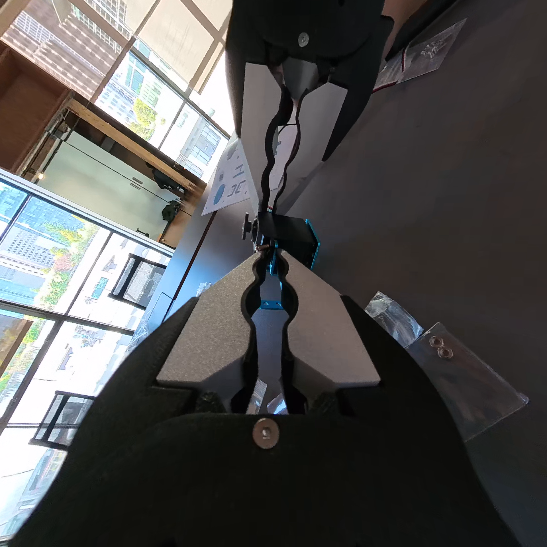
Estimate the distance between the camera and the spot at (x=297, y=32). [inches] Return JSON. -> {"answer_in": 5.0}
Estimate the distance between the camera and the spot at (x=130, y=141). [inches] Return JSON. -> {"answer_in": 113.3}
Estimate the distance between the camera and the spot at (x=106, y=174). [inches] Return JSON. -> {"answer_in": 130.6}
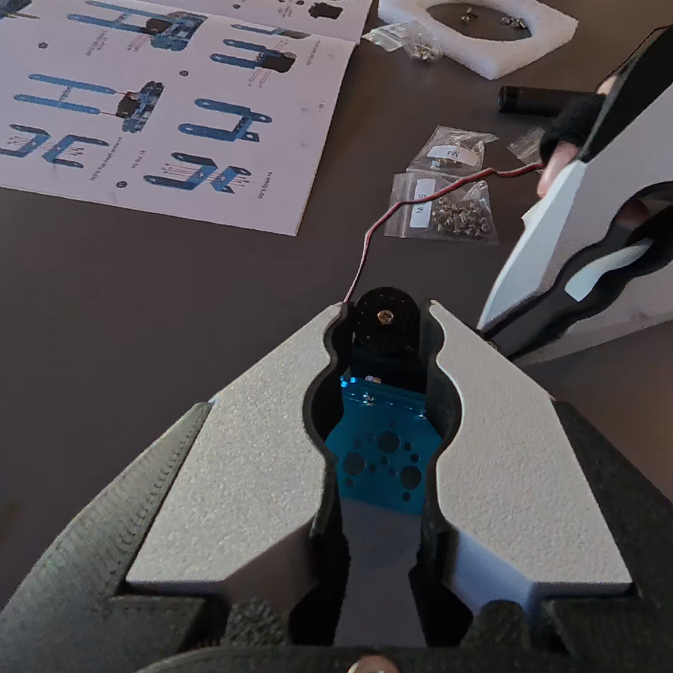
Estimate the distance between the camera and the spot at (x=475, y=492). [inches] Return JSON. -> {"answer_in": 2.9}
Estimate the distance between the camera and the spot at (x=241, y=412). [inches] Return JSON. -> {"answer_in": 3.7}
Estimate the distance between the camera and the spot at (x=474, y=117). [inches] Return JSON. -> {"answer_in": 12.5}
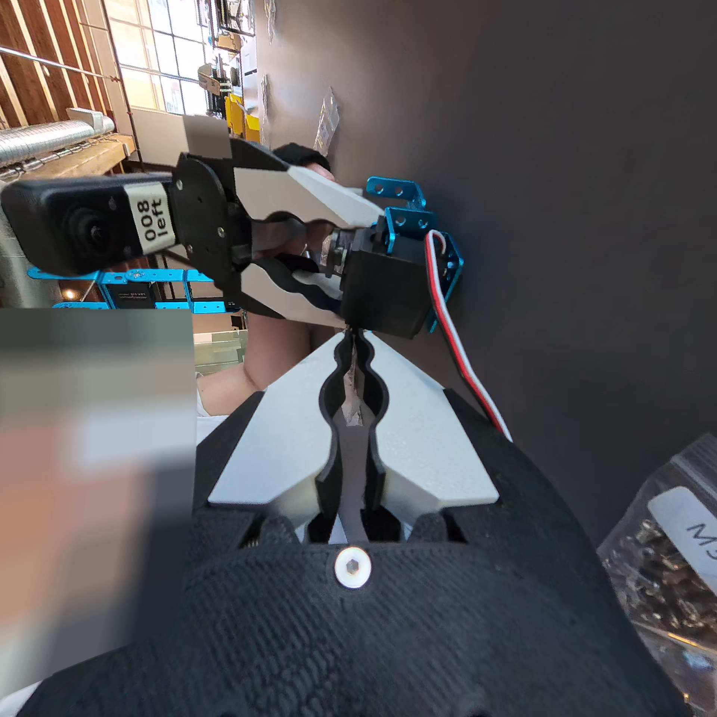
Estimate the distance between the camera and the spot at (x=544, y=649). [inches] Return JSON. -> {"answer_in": 1.6}
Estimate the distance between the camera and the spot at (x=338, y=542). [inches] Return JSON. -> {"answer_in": 14.4}
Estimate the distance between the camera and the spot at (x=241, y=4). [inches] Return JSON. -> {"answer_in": 194.5}
